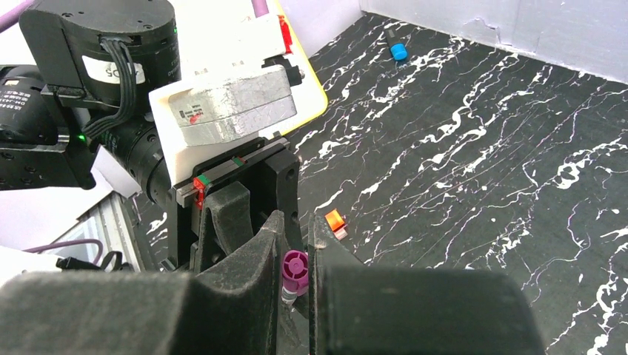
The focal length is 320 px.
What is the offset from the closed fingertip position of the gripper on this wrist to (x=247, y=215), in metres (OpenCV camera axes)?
(-0.028, 0.001, 0.023)

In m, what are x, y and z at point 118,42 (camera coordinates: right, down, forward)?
(-0.096, -0.068, 0.155)

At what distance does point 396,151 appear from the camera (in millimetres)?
518

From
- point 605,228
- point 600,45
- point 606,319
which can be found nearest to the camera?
point 606,319

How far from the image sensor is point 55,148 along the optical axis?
194 millimetres

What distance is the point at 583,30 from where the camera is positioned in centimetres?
45.7

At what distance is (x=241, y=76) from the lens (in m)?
0.123

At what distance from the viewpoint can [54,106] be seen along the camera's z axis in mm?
185

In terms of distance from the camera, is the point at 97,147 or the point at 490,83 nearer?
the point at 97,147

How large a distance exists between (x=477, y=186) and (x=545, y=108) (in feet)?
0.558

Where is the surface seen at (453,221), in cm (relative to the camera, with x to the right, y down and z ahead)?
(18.3, 5.4, 42.2)

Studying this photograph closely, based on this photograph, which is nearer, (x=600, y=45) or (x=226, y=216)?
(x=226, y=216)

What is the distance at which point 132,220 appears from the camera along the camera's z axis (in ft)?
2.119

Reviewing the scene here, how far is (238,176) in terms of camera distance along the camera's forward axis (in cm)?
17.2

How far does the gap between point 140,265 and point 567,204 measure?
0.654m

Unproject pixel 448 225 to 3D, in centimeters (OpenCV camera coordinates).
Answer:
(17.6, 5.8, 42.0)

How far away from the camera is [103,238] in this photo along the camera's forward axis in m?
0.640

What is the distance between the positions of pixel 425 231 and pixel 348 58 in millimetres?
444

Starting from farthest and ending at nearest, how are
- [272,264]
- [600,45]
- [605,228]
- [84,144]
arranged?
[600,45]
[605,228]
[84,144]
[272,264]

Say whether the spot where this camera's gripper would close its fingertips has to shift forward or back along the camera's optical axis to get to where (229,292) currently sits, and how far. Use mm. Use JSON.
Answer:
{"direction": "back", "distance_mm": 103}

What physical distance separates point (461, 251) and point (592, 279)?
129 mm

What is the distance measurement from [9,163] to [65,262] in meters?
0.280

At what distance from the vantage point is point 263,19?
0.148 m

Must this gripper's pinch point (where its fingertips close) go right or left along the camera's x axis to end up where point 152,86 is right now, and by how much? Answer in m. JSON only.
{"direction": "left", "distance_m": 0.086}

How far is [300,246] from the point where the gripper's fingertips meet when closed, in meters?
0.073

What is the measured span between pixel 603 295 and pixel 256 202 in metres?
0.371

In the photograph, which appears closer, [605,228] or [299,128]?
[605,228]
